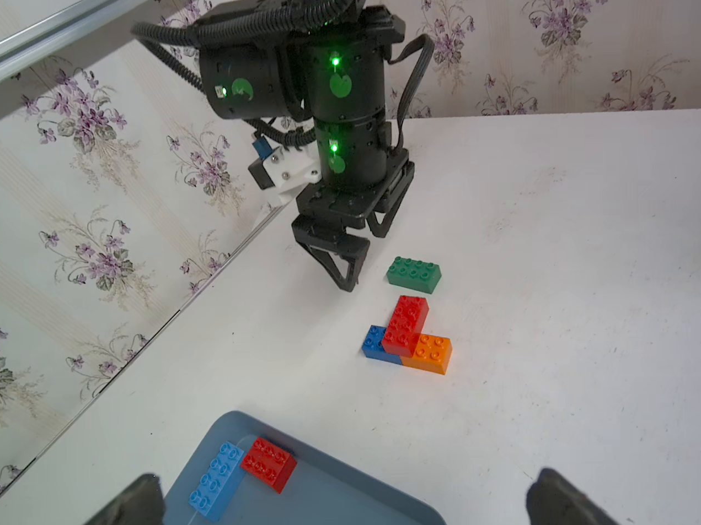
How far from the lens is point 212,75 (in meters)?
0.259

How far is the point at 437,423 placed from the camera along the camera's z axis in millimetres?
358

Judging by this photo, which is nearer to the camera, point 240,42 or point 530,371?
point 240,42

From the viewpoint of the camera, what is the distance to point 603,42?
61.1cm

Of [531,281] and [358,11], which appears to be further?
[531,281]

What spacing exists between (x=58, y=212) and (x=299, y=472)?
1.613ft

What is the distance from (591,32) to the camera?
612mm

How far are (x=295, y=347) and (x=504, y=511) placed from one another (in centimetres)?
29.4

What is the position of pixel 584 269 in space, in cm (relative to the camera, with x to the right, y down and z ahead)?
(26.2, 0.8, 41.6)

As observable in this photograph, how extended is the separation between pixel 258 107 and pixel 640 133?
550mm

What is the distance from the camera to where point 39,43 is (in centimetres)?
47.1

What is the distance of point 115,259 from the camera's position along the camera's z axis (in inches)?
23.79

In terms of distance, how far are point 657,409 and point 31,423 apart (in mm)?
778

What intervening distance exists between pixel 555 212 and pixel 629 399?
0.810 feet

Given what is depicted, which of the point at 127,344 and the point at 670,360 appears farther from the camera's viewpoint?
the point at 127,344

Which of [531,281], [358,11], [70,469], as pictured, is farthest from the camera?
[70,469]

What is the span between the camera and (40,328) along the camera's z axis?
0.544 m

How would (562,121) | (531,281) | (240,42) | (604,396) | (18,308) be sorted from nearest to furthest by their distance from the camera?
(240,42) < (604,396) < (531,281) < (18,308) < (562,121)

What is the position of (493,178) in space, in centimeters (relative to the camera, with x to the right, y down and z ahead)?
(22.3, -12.2, 58.5)

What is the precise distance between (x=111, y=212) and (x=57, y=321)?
0.570 feet

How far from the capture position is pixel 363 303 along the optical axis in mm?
504

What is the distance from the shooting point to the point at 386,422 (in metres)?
0.376

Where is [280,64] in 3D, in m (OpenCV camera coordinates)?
(-0.046, -0.121, 0.249)
